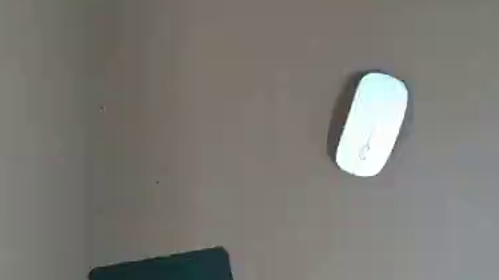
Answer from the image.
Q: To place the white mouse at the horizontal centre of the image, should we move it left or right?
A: Left
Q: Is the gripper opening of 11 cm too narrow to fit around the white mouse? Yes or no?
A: No
